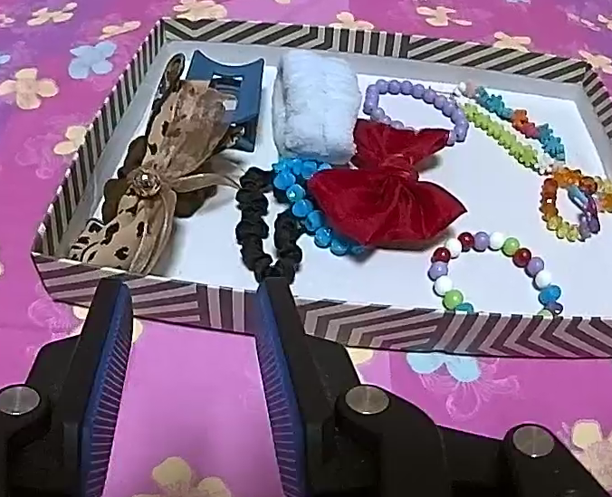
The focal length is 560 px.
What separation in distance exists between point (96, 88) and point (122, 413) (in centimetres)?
24.9

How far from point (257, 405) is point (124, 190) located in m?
0.132

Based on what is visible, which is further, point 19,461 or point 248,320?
point 248,320

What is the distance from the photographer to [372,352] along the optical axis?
0.255 metres

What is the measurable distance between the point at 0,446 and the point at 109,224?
19.4 cm

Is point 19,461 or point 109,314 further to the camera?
point 109,314

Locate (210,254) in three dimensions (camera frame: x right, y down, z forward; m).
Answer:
(-0.048, 0.003, 0.281)

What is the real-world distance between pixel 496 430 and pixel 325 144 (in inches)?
6.94

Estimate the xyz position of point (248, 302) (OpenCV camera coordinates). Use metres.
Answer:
(-0.023, 0.022, 0.229)

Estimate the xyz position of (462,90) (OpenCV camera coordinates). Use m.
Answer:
(0.114, -0.107, 0.375)

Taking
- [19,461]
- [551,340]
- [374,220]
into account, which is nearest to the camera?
[19,461]

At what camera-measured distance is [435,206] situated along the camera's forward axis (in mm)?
282

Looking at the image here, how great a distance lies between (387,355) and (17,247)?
20.0 cm

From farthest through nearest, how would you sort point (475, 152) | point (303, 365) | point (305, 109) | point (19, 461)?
1. point (475, 152)
2. point (305, 109)
3. point (303, 365)
4. point (19, 461)

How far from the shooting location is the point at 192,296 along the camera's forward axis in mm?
230

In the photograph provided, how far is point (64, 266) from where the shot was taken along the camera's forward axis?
22.6 cm

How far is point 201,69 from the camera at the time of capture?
1.108 ft

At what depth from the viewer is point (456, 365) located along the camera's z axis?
0.253 meters

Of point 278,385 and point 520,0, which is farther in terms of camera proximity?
point 520,0

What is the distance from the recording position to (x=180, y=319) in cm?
24.9

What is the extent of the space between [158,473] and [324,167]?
0.609 ft

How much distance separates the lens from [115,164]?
1.018 feet

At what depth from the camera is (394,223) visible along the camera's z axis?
279 mm
